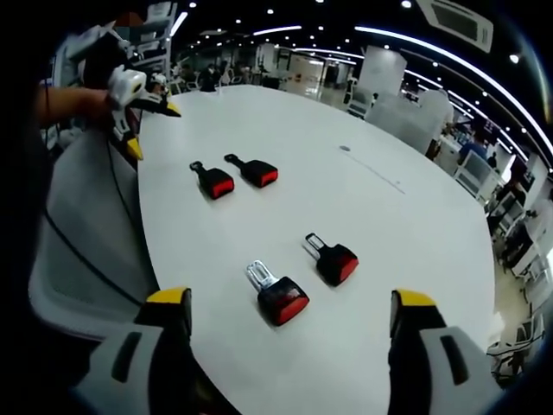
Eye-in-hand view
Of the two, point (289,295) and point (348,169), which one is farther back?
Point (348,169)
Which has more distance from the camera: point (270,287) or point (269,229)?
Point (269,229)
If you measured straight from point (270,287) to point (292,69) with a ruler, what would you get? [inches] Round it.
243 in
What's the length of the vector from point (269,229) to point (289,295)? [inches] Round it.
5 in
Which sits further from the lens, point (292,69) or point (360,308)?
Point (292,69)
